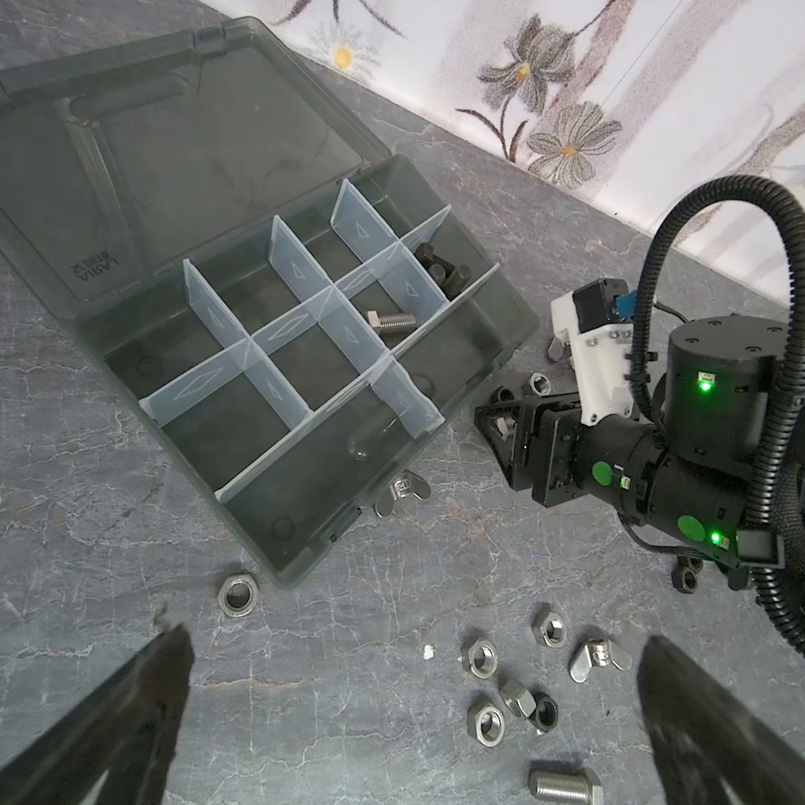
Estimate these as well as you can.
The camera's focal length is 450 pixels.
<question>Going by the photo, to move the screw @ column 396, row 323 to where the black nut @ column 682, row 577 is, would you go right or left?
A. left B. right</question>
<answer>B.</answer>
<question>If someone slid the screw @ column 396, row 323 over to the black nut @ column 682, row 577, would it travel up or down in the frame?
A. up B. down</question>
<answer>B.</answer>
